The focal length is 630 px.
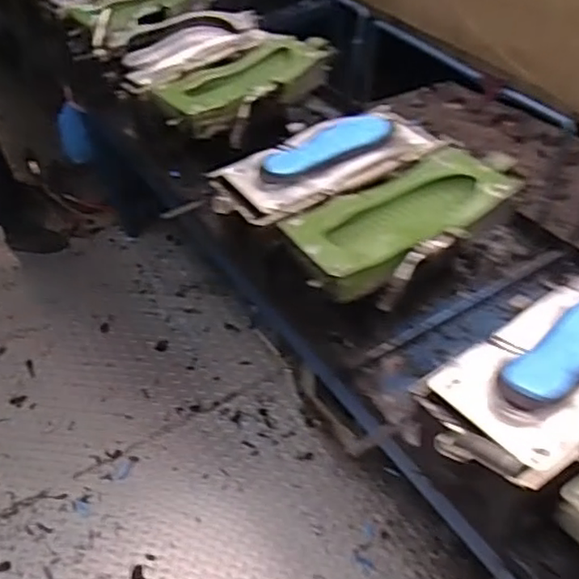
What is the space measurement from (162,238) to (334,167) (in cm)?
147.8

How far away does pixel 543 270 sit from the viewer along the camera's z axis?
1111 millimetres

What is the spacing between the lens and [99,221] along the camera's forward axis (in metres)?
2.565

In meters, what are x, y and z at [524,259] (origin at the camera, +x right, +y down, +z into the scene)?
(0.436, -0.044, 1.175)

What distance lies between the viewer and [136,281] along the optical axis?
2344 millimetres

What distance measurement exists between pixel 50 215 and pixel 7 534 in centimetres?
133.8

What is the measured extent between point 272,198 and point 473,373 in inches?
19.62

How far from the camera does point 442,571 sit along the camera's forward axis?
1.387 metres

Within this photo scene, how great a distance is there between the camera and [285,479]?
163.6cm

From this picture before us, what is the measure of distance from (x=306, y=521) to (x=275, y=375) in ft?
1.679

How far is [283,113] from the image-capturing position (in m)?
1.617

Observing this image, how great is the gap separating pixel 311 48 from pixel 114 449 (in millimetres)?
1140

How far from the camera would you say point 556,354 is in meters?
0.741

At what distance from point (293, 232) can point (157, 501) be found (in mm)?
947

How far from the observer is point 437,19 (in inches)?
77.79

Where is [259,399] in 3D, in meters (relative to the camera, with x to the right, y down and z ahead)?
(-0.086, 0.337, 1.853)

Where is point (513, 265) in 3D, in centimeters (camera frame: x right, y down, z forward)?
(40.7, -3.4, 115.3)

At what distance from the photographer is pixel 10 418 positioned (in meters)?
1.876
